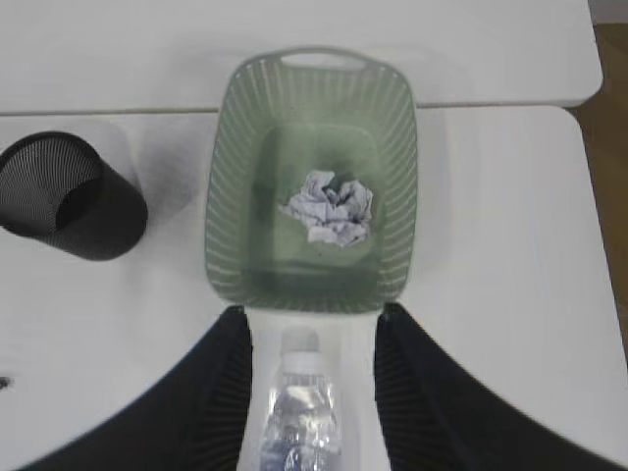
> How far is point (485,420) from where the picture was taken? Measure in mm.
Around 70 millimeters
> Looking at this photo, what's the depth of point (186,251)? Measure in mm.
Around 433 millimeters
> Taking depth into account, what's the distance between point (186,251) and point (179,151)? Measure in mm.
Around 96 millimeters
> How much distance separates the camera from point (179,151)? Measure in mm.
Around 455 millimeters
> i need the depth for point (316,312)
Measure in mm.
Around 339 millimeters
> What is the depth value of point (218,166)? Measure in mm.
Around 383 millimeters
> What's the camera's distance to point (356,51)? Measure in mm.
Around 478 millimeters
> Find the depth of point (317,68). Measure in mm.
Around 391 millimeters
